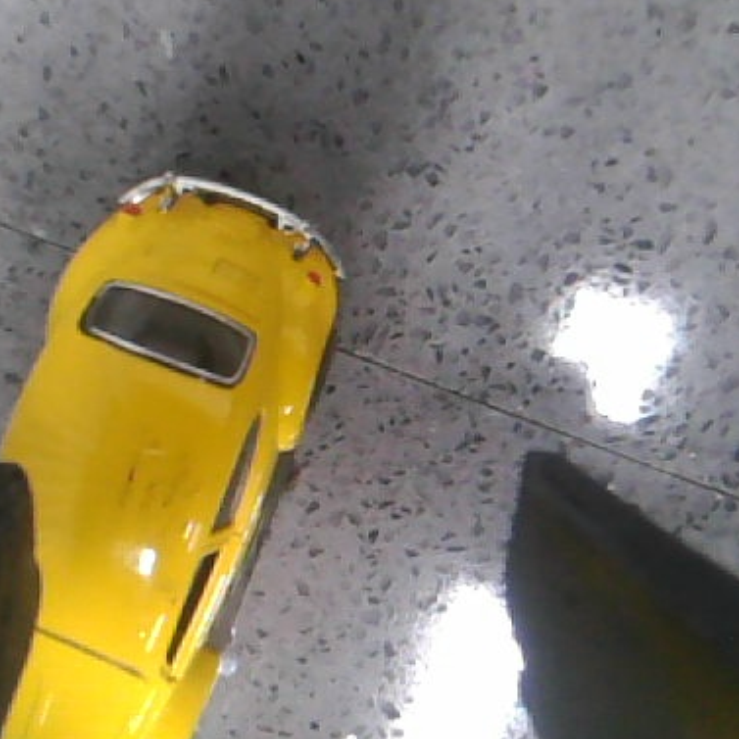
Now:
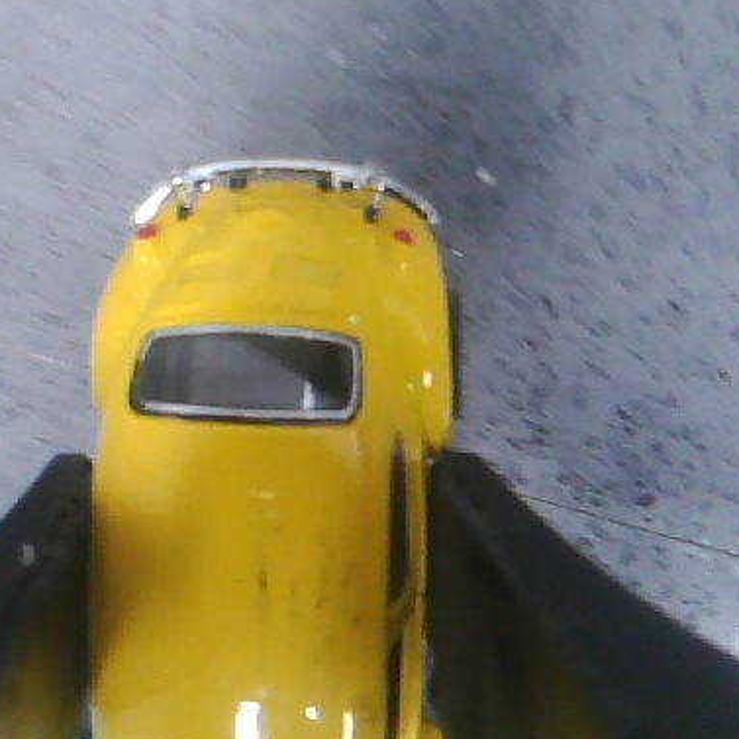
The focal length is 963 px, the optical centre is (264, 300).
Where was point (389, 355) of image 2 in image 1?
moved
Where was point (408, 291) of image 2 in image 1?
moved
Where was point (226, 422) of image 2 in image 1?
moved
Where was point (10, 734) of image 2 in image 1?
on the gripper
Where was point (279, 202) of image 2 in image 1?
moved
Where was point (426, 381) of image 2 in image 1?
moved
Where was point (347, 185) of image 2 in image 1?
moved
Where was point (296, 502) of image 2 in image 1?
moved
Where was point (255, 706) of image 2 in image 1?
moved
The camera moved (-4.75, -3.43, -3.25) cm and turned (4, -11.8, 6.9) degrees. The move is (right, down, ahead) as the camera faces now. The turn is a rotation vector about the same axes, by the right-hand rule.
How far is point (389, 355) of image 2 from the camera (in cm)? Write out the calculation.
Same point in image 1: it moved, so can't triangulate
Depth ≈ 10.9 cm
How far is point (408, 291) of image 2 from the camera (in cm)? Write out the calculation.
Same point in image 1: it moved, so can't triangulate
Depth ≈ 11.7 cm
